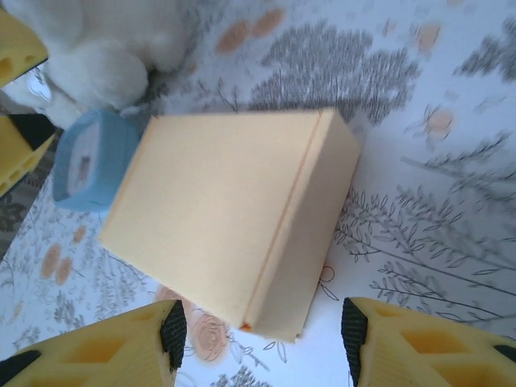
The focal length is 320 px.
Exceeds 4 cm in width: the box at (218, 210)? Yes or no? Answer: Yes
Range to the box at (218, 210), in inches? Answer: ~6.3 in
